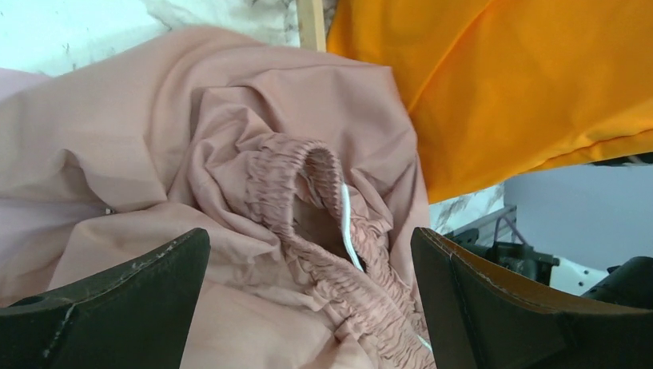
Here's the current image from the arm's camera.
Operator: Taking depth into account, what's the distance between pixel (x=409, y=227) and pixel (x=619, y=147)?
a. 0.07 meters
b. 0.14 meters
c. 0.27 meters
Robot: b. 0.14 meters
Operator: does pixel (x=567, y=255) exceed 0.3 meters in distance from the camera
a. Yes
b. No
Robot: a. Yes
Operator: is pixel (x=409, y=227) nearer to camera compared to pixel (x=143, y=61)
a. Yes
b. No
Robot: b. No
